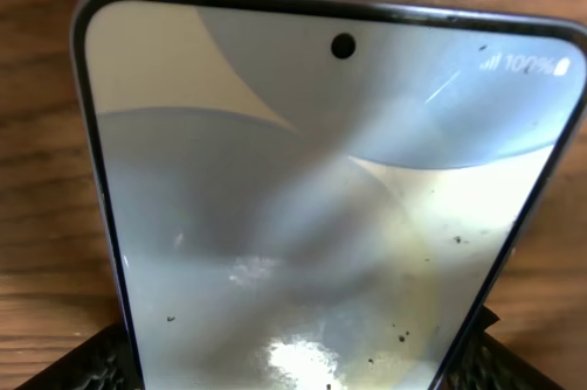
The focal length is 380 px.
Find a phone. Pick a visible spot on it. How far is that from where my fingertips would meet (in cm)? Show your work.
Where the fingertips would meet: pixel (270, 345), depth ≈ 9.5 cm
Phone: pixel (329, 138), depth ≈ 6.4 cm
Ahead = object depth − fingertip depth = 6.4 − 9.5 = -3.1 cm
Right of the fingertips ≈ 1.0 cm
Down from the fingertips ≈ -4.6 cm
Total distance = √(ahead² + right² + down²) = √((-3.1)² + 1.0² + (-4.6)²) = 5.6 cm
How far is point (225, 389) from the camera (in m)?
0.10
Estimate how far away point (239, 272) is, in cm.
7.9
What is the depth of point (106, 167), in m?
0.07
